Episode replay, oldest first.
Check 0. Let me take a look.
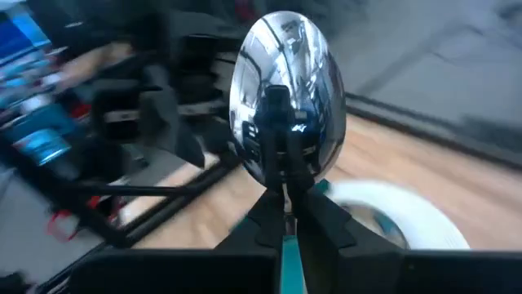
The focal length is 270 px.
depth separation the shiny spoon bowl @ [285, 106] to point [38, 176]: 1.4 ft
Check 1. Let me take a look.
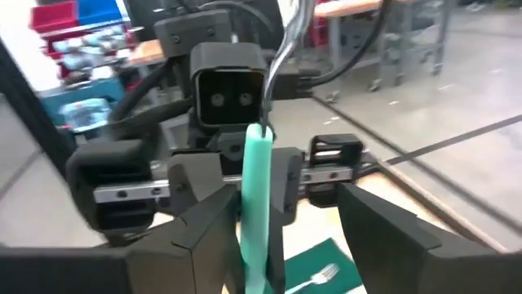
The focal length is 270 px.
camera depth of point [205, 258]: 0.2 ft
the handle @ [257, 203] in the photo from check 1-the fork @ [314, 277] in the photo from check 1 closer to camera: The handle
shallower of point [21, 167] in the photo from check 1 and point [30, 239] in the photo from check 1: Point [30, 239] in the photo from check 1
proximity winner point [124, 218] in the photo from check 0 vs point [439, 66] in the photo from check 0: Point [124, 218] in the photo from check 0
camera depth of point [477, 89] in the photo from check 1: 9.3 ft
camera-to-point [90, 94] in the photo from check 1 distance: 6.8 ft
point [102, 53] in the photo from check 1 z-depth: 7.0 ft
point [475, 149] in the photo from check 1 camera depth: 6.6 ft
